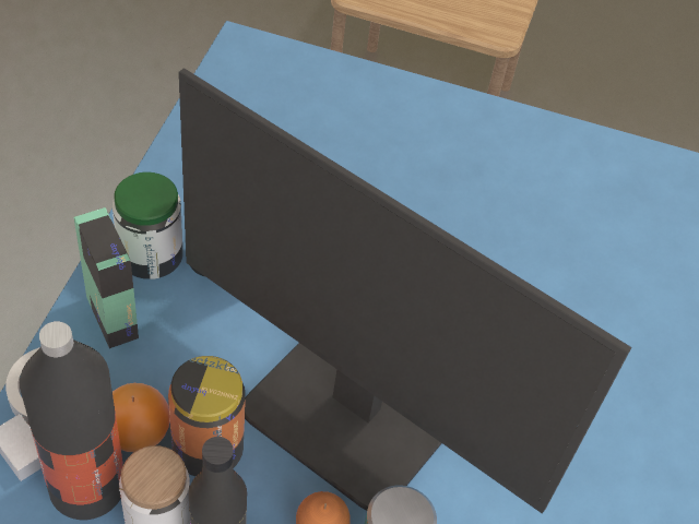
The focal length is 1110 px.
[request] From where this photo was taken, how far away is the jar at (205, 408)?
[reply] 3.9 ft
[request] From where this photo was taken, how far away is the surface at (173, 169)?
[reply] 5.2 ft
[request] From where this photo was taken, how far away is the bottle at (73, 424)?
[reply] 3.5 ft
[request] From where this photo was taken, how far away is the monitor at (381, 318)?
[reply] 3.8 ft
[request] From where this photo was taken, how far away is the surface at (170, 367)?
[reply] 4.5 ft
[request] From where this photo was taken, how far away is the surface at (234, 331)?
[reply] 4.7 ft
